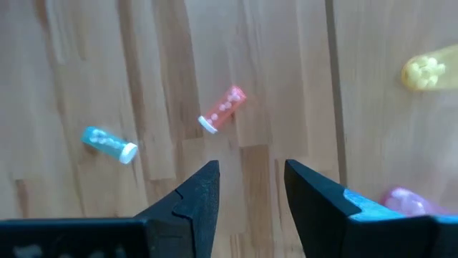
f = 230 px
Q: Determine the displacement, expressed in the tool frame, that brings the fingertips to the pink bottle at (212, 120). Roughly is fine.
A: Left: 4 cm, down: 4 cm and forward: 18 cm
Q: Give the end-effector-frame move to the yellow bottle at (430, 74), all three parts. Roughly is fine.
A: Right: 11 cm, up: 4 cm and forward: 5 cm
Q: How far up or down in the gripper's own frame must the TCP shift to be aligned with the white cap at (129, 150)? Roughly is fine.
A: Down: 7 cm
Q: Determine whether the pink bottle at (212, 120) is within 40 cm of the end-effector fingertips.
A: Yes
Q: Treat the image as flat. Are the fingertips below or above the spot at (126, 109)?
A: Below
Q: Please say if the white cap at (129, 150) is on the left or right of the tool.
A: Left
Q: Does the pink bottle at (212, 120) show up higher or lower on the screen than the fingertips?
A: Higher
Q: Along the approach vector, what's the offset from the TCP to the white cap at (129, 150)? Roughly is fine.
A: ~17 cm
